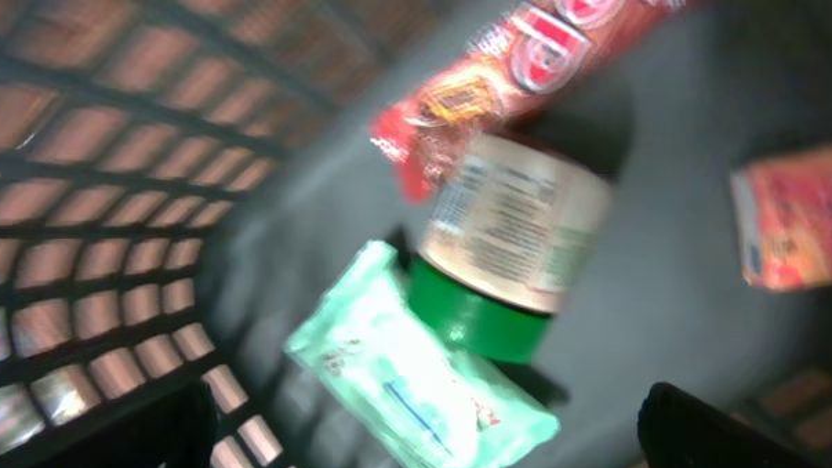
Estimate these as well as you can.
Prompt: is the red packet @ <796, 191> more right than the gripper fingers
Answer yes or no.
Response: yes

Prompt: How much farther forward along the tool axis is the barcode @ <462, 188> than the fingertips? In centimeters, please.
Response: 10 centimeters

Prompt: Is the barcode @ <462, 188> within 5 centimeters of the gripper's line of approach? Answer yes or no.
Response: yes

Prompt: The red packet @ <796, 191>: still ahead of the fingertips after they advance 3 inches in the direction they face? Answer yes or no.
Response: yes

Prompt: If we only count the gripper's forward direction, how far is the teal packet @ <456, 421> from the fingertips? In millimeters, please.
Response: 86 millimeters

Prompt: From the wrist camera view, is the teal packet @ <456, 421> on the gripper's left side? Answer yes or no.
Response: no

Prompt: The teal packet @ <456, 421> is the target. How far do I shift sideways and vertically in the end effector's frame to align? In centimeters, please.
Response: 2 centimeters right; 10 centimeters down

